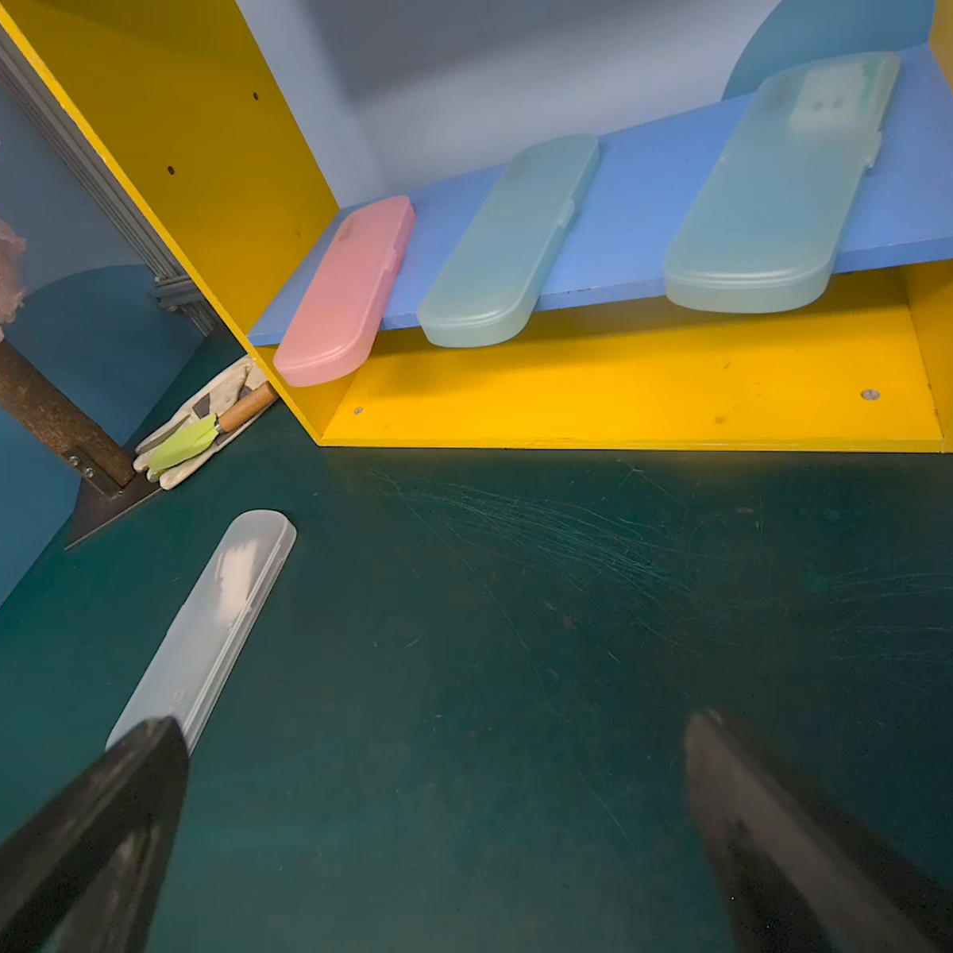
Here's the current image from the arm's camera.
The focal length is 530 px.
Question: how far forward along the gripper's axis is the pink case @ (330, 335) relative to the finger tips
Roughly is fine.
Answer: 0.32 m

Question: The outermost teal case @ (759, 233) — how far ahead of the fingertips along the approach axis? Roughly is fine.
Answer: 0.24 m

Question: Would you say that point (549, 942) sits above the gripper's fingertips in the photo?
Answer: no

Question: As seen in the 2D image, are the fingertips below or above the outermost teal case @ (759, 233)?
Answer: below

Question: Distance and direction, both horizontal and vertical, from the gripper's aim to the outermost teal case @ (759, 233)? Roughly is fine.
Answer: right: 0.17 m / up: 0.06 m

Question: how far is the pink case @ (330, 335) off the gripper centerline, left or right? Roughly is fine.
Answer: left: 0.08 m

